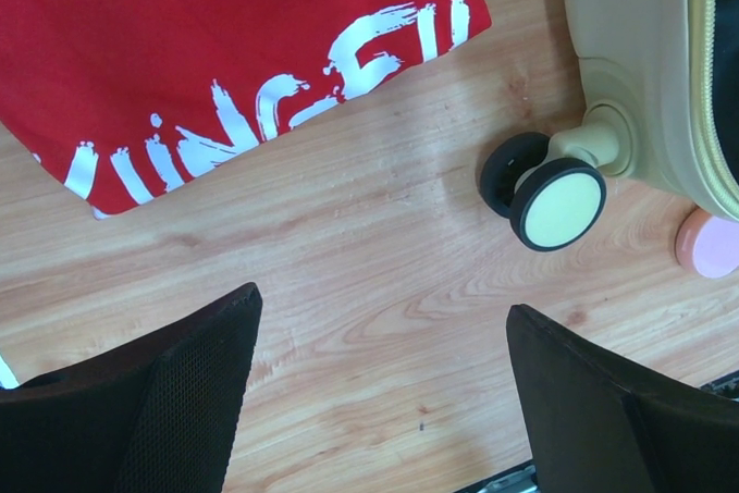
Operator: To crop this photo so the pink disc is cut out but the wheel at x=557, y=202 stays in, which side should be trimmed: right or left?
a) right
b) left
Robot: a
Operator: Suppose a bug flipped the camera feed horizontally. Would the pink disc then show up to the left or right of the wheel?
a) left
b) right
Robot: a
